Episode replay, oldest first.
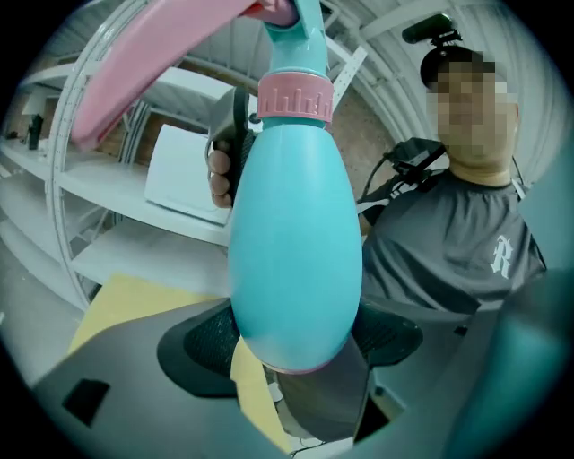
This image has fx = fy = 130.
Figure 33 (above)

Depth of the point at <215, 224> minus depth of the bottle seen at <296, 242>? By about 39.1 centimetres.
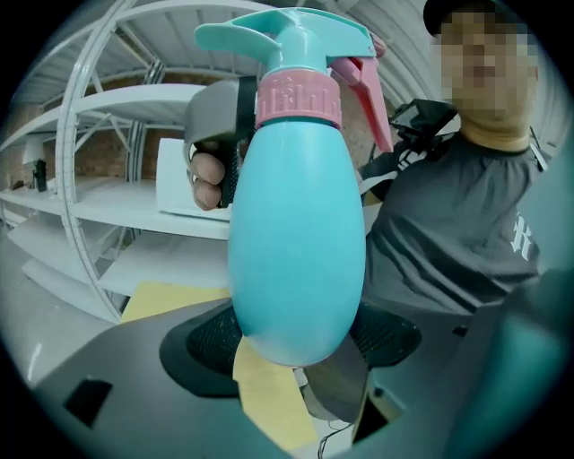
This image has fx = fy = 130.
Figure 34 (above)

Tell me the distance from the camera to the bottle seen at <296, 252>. Roughly 4.7 centimetres from the viewpoint.
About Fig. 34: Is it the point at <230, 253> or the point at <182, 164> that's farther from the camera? That would be the point at <182, 164>.
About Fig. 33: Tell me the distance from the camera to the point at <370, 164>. Estimated at 131.1 centimetres.
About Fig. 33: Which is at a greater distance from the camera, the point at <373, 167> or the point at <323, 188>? The point at <373, 167> sits farther back.
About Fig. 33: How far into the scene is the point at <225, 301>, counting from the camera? Around 7.0 centimetres.
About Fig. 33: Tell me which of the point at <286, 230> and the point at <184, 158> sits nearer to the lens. The point at <286, 230>, I think.
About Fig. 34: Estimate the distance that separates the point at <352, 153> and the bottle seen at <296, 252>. 144.5 centimetres
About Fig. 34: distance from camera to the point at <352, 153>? 114.4 centimetres, roughly.
